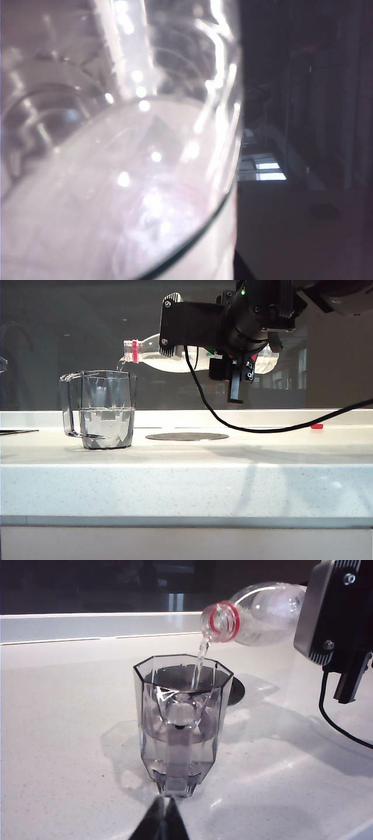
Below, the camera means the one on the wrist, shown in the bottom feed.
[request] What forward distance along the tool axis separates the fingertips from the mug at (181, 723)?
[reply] 3.5 in or so.
